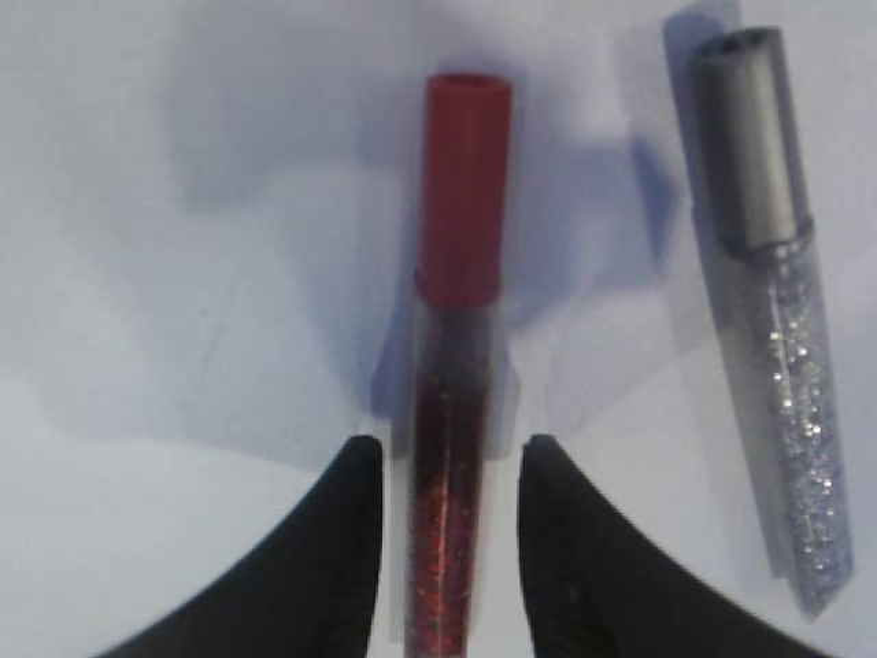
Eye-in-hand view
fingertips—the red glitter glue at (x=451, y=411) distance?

About 16 millimetres

